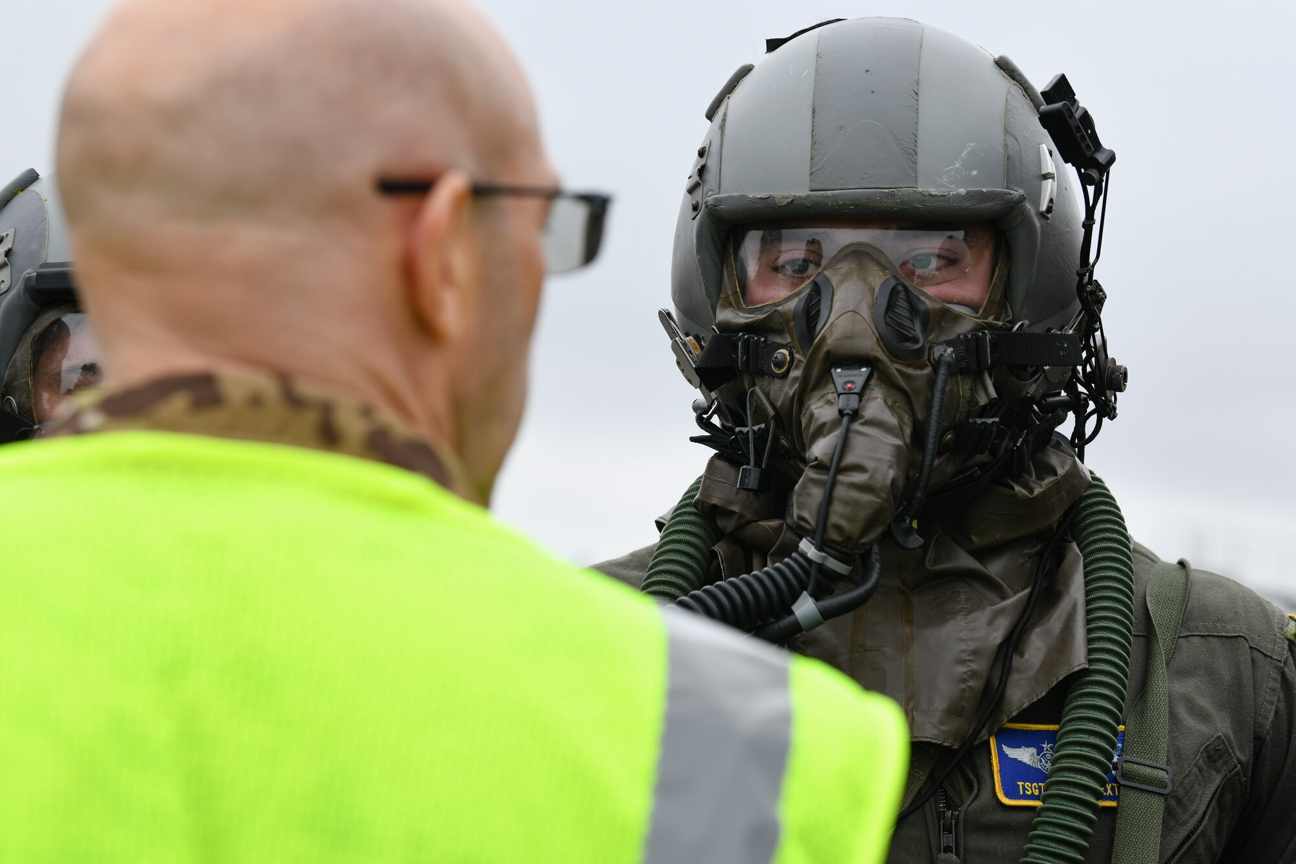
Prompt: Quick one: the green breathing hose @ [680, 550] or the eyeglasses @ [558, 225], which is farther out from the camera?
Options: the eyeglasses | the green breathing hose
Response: the green breathing hose

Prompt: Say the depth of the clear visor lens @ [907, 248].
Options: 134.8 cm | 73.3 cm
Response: 134.8 cm

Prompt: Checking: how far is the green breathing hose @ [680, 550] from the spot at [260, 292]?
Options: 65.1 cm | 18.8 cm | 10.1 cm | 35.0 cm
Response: 65.1 cm

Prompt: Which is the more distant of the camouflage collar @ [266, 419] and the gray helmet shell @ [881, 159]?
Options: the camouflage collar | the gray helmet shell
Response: the gray helmet shell

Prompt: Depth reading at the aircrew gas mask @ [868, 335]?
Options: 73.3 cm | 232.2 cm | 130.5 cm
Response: 130.5 cm

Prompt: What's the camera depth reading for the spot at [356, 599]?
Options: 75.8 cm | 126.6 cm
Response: 75.8 cm

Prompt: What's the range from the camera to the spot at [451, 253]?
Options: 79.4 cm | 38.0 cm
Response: 79.4 cm

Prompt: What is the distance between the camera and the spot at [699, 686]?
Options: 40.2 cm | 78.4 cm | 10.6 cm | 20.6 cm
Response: 78.4 cm

